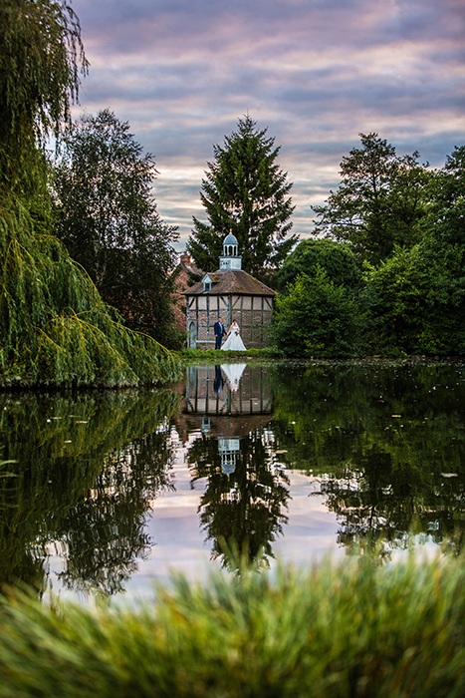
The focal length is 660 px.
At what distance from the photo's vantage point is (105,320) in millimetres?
13805

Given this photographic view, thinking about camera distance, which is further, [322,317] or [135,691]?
[322,317]

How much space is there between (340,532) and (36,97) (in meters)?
8.62

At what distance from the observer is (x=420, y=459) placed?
6684 millimetres

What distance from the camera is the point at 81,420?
9328 mm

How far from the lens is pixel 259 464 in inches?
257

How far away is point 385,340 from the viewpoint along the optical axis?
113 feet

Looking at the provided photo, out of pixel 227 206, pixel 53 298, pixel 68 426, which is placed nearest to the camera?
pixel 68 426

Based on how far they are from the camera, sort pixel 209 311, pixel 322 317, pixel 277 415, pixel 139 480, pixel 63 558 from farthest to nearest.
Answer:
pixel 209 311 → pixel 322 317 → pixel 277 415 → pixel 139 480 → pixel 63 558

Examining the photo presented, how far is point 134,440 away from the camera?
7.91 metres

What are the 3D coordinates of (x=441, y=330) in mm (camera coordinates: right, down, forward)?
(10625, -936, 33594)

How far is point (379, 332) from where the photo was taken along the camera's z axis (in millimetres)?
34812

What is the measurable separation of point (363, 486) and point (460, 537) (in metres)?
1.55

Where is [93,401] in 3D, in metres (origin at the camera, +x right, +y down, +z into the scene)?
(-2.52, 0.95, 11.97)

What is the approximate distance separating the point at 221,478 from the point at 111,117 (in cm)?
3037

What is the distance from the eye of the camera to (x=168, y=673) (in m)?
1.60

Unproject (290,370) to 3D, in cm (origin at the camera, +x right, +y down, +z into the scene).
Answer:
(203, 75, 2327)

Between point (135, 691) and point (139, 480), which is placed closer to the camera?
point (135, 691)

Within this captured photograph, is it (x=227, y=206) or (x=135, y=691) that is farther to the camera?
(x=227, y=206)

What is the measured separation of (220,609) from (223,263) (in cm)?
4270

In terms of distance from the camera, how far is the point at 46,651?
1.73 m

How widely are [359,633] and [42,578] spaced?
2.12 metres

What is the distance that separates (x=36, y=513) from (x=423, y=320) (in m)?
31.1
